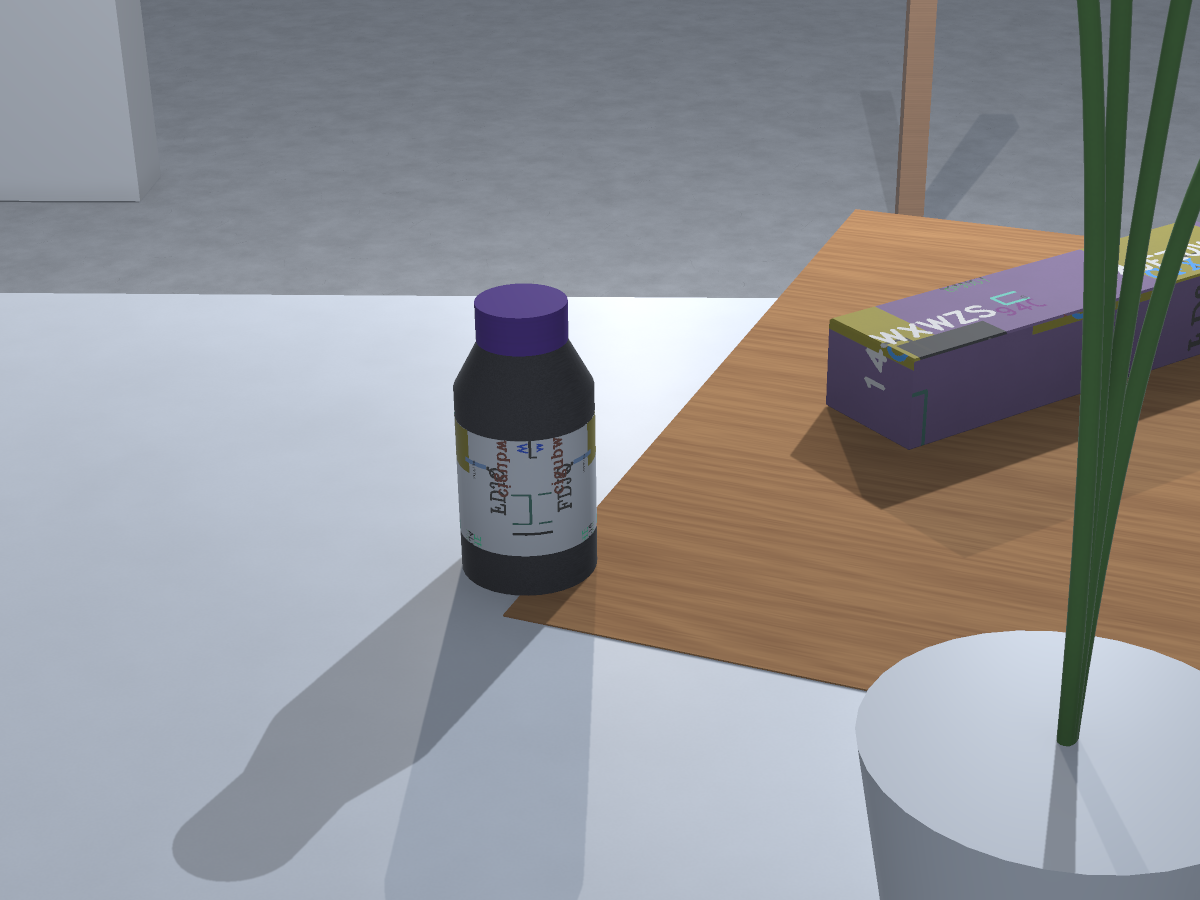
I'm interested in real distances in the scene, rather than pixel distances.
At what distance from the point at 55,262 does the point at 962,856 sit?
9.282 ft

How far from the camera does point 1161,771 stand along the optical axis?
0.408 meters

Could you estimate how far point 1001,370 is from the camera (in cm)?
74.2

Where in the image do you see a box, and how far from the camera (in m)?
(990, 345), 0.733 m

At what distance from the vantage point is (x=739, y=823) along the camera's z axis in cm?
52.7

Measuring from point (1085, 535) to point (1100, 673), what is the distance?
61 millimetres

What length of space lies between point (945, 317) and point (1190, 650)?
0.634ft

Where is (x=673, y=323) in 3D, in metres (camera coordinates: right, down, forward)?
(0.032, -0.056, 0.848)

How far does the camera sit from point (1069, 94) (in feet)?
12.483

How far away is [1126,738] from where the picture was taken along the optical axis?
16.50 inches

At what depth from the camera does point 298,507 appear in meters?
0.697

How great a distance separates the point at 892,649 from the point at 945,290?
21.8 cm

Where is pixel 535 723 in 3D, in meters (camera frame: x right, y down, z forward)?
(-0.019, 0.081, 0.572)

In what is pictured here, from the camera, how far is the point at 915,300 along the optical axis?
766mm

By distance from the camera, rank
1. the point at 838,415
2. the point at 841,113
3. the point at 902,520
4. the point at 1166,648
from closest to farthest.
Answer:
the point at 1166,648 → the point at 902,520 → the point at 838,415 → the point at 841,113

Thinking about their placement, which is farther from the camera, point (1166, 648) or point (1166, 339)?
point (1166, 339)

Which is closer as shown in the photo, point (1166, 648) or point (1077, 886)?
point (1077, 886)

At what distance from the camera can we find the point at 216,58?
13.590 ft
